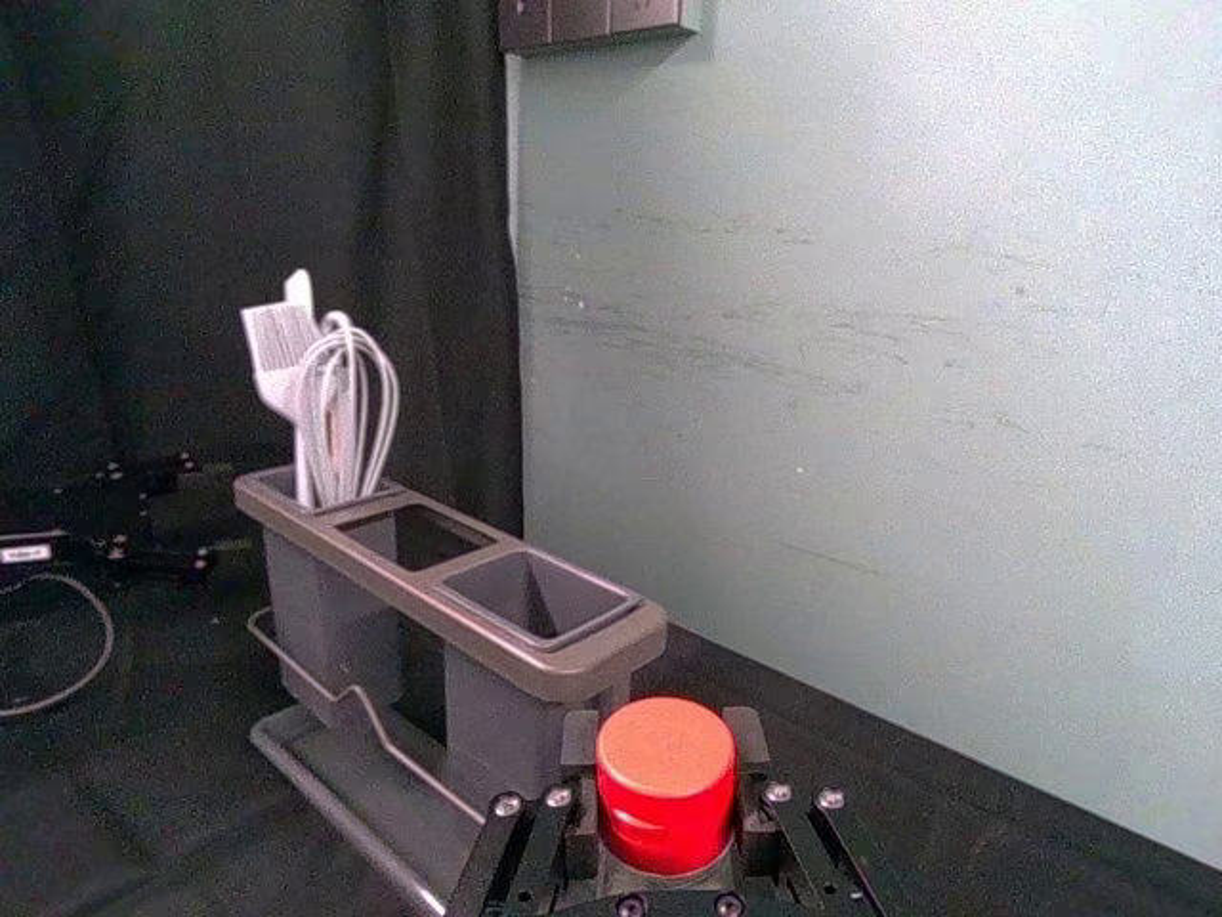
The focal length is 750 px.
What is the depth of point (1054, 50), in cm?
58.6
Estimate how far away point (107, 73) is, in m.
0.723
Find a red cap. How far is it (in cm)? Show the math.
Pixel: (680, 801)
Edge pixels: (665, 698), (665, 874)
Size in pixels = 874 - 698 = 176 px
Actual size ≈ 2.7 cm
Depth = focal length * actual size / size in pixels = 750 * 2.7 / 176 = 11.5 cm
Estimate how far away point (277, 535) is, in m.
0.369
